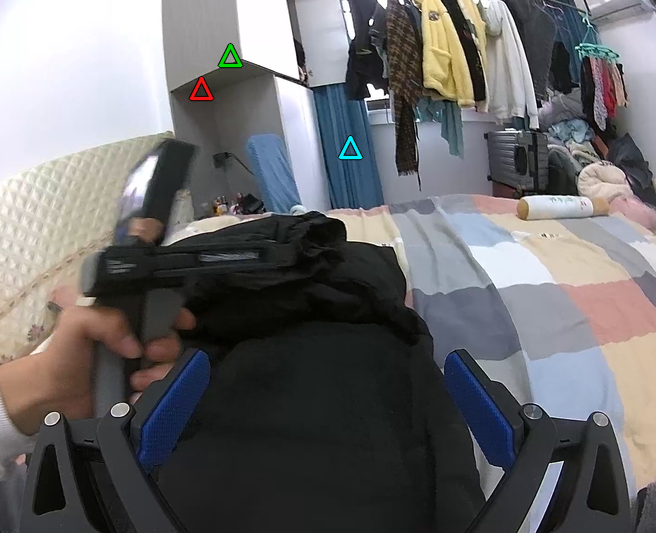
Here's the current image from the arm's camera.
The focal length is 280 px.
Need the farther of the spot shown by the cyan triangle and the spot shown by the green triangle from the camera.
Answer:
The spot shown by the cyan triangle
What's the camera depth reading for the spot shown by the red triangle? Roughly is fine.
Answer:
1.19 m
